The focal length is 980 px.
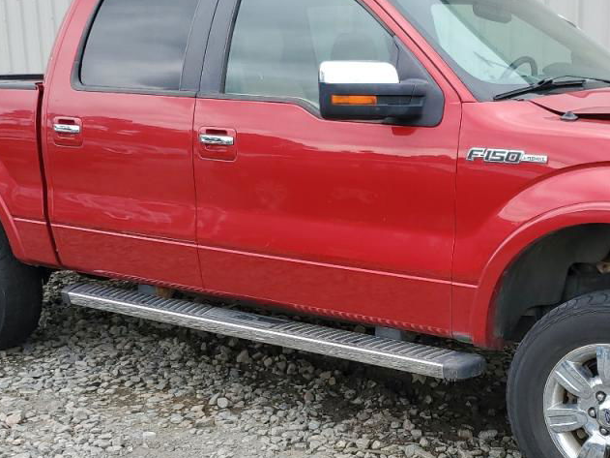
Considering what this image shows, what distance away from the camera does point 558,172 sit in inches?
133

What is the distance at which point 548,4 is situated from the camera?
7.21 m

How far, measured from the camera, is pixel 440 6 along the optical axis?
13.4 feet

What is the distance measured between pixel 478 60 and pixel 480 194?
24.2 inches

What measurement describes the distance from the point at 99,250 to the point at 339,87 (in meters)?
1.86

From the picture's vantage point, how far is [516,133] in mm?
3477

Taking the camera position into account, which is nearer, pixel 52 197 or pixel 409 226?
pixel 409 226

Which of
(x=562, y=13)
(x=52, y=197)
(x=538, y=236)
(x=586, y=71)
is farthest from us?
(x=562, y=13)

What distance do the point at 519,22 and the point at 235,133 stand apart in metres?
1.35

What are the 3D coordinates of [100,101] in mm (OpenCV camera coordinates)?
(-953, -596, 4798)

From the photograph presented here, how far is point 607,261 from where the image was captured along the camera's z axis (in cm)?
358

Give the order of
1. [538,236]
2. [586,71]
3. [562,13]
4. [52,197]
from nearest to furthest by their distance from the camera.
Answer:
[538,236]
[586,71]
[52,197]
[562,13]

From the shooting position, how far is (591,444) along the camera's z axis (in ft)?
10.9

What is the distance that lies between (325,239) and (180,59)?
1174mm

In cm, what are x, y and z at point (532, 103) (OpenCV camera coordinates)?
(84, -47, 359)

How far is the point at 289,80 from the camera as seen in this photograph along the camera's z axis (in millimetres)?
4211

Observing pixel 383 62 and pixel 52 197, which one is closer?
pixel 383 62

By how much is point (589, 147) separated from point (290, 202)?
4.37ft

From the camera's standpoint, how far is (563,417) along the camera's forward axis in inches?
133

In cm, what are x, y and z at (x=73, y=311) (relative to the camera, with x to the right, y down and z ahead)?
(-147, 53, 648)

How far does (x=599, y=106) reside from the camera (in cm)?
343

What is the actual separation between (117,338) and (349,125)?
2.57 meters

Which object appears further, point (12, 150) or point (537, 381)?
point (12, 150)
